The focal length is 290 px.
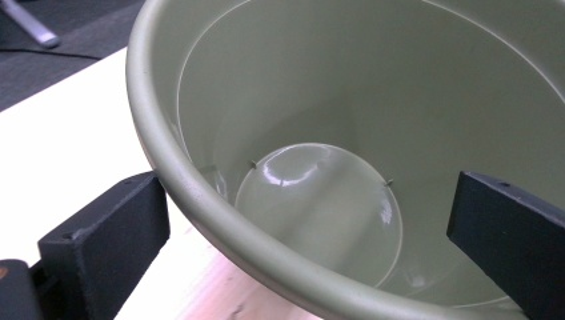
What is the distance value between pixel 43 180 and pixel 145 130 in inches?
11.03

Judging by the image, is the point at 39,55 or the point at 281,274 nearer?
the point at 281,274

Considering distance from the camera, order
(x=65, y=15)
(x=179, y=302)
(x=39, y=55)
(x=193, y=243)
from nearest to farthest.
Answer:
(x=179, y=302) < (x=193, y=243) < (x=39, y=55) < (x=65, y=15)

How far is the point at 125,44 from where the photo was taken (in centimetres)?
137.5

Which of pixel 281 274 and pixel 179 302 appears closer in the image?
pixel 281 274

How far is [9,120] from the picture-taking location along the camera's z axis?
0.316 meters

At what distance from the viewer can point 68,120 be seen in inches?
12.66

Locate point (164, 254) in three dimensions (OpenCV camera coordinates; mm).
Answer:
(-104, 83, 254)

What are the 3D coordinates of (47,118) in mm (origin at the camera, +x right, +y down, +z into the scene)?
(-264, -47, 322)

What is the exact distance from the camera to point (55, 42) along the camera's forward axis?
136.7cm

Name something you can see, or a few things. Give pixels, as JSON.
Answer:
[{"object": "round green plastic bucket", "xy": [333, 120]}]

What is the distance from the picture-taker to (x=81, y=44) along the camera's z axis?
4.519 ft

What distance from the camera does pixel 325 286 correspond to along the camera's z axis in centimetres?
6.5

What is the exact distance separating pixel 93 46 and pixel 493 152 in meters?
1.669

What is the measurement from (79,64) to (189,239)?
57.02 inches

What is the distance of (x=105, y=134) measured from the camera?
316 mm

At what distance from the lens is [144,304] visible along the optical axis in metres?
0.233

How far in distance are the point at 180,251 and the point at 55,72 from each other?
58.05 inches
